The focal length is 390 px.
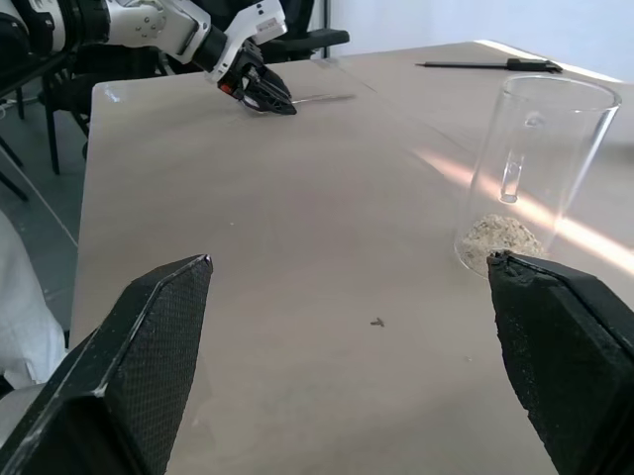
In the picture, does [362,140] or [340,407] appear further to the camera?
[362,140]

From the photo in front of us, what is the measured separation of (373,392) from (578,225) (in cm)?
22.2

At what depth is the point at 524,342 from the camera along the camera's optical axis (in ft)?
0.263

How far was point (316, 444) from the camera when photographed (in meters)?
0.179

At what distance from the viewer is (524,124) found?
21.0 centimetres

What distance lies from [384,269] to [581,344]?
0.207m

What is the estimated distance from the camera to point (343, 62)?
684mm

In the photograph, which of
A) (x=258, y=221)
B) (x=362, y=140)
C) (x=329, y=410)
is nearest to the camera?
(x=329, y=410)

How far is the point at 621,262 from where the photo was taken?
0.266 metres

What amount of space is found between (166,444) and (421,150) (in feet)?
1.286

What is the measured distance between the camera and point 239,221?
0.322 m

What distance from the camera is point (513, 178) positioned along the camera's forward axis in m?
0.232

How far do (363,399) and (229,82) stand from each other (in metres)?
0.411

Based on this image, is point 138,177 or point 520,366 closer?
point 520,366

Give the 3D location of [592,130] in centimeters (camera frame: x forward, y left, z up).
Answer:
(20.0, -14.7, 5.5)

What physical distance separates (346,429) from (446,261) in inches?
5.65

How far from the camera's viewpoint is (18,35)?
0.328 meters

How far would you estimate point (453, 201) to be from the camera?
33.3 cm

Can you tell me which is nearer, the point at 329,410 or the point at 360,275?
the point at 329,410

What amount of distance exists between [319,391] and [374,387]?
0.029m

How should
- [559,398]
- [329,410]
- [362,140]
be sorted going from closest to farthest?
[559,398]
[329,410]
[362,140]

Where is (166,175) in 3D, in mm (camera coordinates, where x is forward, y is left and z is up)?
(385, 144, 60)

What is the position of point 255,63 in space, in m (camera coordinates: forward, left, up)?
(0.471, 0.069, 0.211)
